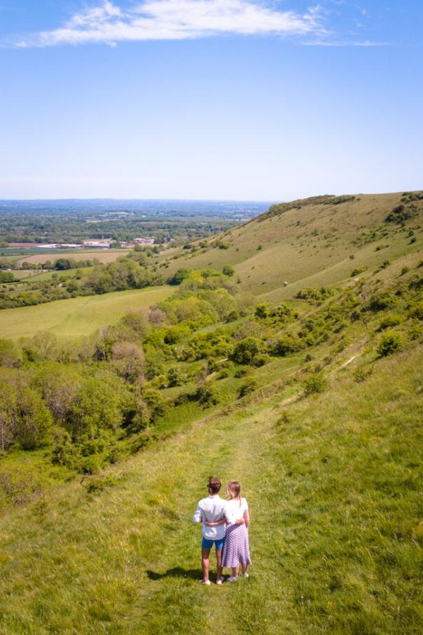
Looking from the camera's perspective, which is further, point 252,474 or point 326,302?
point 326,302

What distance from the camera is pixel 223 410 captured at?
29121 millimetres

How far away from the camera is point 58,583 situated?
335 inches

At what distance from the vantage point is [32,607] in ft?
26.2

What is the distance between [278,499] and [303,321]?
49846 mm

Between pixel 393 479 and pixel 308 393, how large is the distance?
13.4 metres

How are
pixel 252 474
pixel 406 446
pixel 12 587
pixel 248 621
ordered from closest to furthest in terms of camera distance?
1. pixel 248 621
2. pixel 12 587
3. pixel 406 446
4. pixel 252 474

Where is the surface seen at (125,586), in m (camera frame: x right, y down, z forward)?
(-1.82, 5.71, 7.82)

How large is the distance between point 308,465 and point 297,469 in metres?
0.40

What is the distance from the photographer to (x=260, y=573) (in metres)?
7.78

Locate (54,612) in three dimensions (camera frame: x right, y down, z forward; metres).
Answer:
(-3.20, 6.04, 7.57)

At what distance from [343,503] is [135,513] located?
5.84m

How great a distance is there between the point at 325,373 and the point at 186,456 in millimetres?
14002

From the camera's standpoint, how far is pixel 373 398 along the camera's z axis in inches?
608

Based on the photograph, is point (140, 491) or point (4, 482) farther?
point (4, 482)

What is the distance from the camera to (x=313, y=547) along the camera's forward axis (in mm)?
8083

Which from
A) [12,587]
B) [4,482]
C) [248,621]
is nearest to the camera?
[248,621]

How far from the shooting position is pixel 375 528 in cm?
794

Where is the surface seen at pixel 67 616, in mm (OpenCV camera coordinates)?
(-2849, 5949, 7324)

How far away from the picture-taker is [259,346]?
170 ft

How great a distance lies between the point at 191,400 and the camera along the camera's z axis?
43.9 m

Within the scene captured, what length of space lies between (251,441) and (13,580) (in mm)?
11150

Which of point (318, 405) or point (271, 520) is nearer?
point (271, 520)
